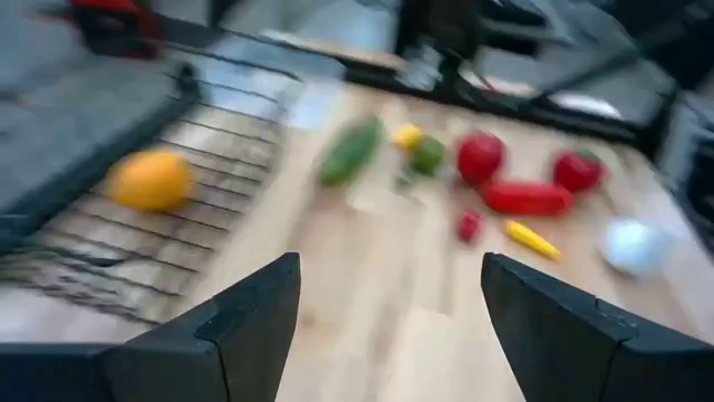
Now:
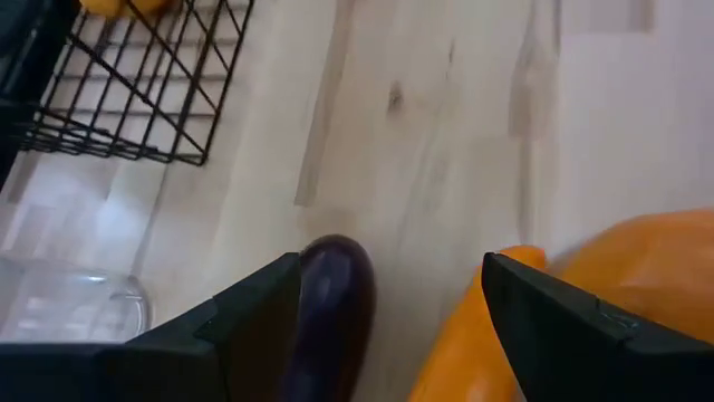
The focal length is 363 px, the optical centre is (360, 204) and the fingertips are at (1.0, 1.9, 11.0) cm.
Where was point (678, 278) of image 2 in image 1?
out of view
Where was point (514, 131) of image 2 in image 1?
[371, 357]
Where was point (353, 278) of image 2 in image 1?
out of view
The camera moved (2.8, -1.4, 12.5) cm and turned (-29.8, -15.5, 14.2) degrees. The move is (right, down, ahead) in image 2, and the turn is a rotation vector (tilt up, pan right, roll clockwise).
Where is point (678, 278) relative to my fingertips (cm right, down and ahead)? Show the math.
In image 1: out of view, so can't triangulate
Depth by eye ≈ 10.9 cm
Right of the camera ≈ 9.7 cm
Down from the camera ≈ 2.3 cm
Offset = (right, down, depth) - fingertips = (9.7, 2.3, 10.9) - (1.0, 1.9, 11.0) = (8.7, 0.4, -0.1) cm
If I closed now, would that point be between the fingertips? no
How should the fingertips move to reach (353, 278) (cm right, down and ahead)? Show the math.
In image 1: out of view, so can't triangulate
Depth by eye ≈ 15.2 cm
Right of the camera = (x - centre x) · depth / focal length = (353 - 360) · 15.2 / 363 = -0.3 cm
Down from the camera = (y - centre y) · depth / focal length = (278 - 204) · 15.2 / 363 = 3.1 cm
Offset = (right, down, depth) - fingertips = (-0.3, 3.1, 15.2) - (1.0, 1.9, 11.0) = (-1.3, 1.2, 4.2) cm
If I closed now, would that point be between the fingertips? no
